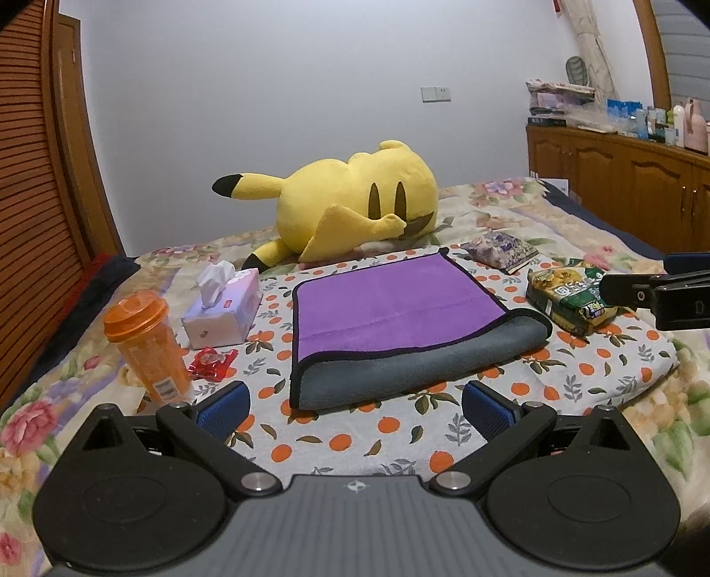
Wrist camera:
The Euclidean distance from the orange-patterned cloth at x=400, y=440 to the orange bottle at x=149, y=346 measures 275 mm.
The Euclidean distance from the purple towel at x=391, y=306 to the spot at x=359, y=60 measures 1601 mm.
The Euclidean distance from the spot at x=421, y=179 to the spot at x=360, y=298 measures 362 mm.
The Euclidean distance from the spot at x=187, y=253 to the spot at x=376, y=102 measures 1280 mm.
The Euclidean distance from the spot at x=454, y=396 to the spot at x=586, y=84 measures 2235 mm.
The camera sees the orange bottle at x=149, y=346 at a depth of 303 mm.
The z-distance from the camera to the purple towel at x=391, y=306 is 489 mm.
